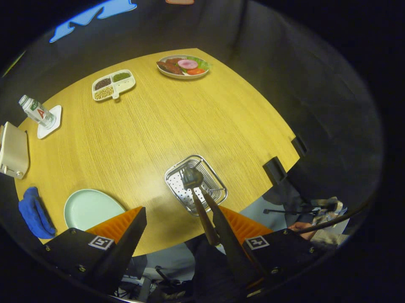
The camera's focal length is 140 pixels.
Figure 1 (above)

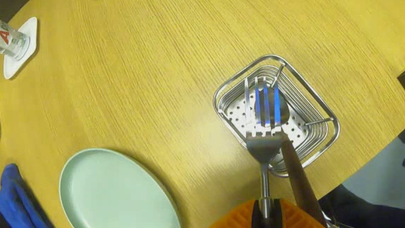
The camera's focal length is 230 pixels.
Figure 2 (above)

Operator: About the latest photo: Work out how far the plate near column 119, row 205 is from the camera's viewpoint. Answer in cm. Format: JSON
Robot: {"answer_cm": 28.0}
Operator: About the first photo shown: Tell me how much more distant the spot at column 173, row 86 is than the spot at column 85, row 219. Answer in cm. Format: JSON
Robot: {"answer_cm": 23.0}
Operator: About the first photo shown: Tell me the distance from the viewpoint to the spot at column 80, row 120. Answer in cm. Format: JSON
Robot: {"answer_cm": 29.0}
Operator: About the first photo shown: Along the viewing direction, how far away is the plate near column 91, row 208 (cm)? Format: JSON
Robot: {"answer_cm": 21.0}
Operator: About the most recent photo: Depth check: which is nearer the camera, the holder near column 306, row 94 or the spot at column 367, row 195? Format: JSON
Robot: {"answer": "holder near column 306, row 94"}
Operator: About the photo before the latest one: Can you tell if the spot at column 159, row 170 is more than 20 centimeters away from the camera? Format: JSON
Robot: {"answer": true}
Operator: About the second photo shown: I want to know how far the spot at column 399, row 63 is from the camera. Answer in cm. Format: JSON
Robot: {"answer_cm": 24.3}
